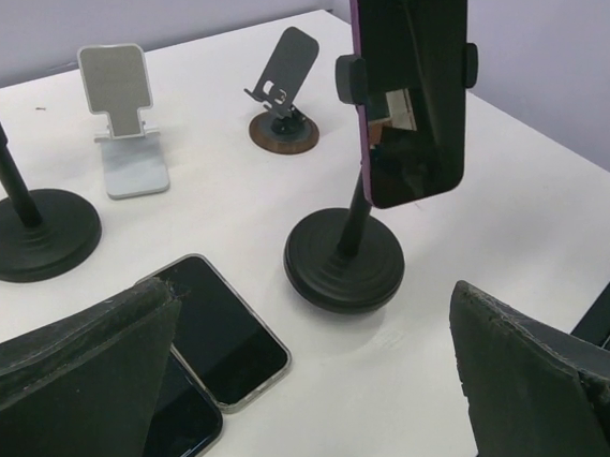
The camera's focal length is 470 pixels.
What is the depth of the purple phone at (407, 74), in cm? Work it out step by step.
Actual span ≈ 11.8 cm
Edge pixels: (407, 0), (407, 202)
Span in pixels = 202 − 0 = 202 px
Depth = focal length × actual span ÷ span in pixels = 470 × 11.8 ÷ 202 = 27.5 cm
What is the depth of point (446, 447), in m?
0.37
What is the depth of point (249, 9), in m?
0.83
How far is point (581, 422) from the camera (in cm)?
6.9
